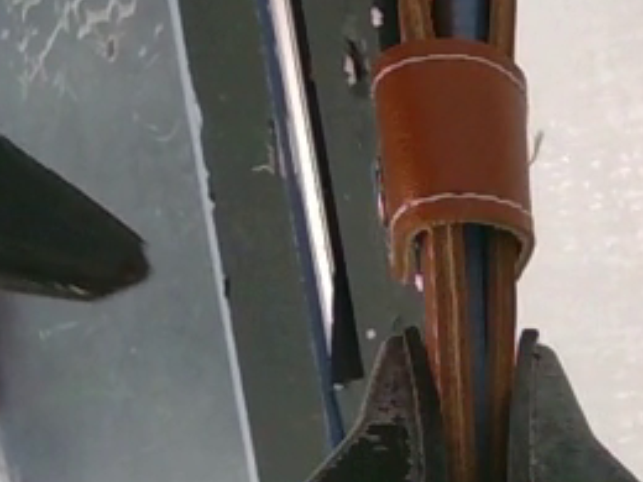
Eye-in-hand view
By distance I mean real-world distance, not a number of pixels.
[request] How far would I have to move to get from point x=552, y=102 to point x=438, y=137 in a straight line? Tell me briefly.
[reply] 16 cm
[request] Can you tell how far point x=438, y=137 is from the camera? Answer in a sentence.
[reply] It's 12 cm away.
[request] Relative to the camera, is point x=552, y=102 nearer than point x=228, y=226?
[reply] yes
[request] Which sits further from the lens, point x=582, y=443 or point x=389, y=72? Answer in a sentence.
[reply] Point x=389, y=72 sits farther back.
[request] In terms of distance from the camera, does point x=579, y=369 exceed point x=122, y=465?
[reply] no
